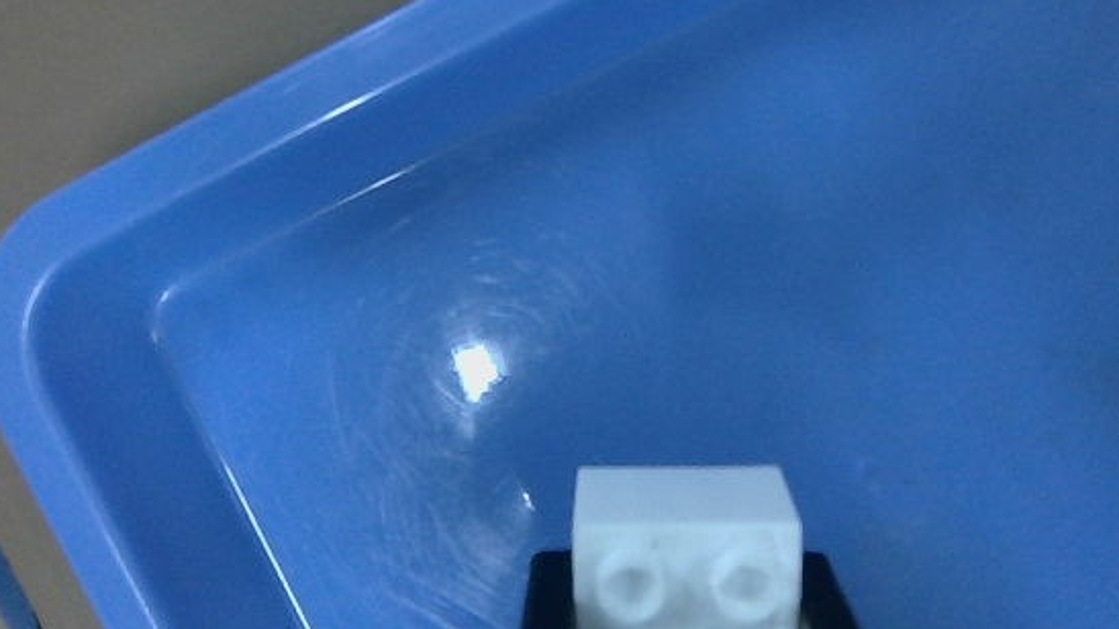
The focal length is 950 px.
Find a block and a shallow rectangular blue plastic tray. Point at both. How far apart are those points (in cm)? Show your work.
Block: at (685, 550), depth ≈ 13.8 cm
Shallow rectangular blue plastic tray: at (836, 162), depth ≈ 20.5 cm
Gap across the image ≈ 7.4 cm
Depth gap = 20.5 - 13.8 = 6.7 cm
Straight-line distance = √(gap across the image² + depth gap²) = √(7.4² + 6.7²) = 10.0 cm
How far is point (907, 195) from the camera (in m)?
0.20
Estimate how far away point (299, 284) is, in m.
0.23
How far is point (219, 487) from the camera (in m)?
0.23
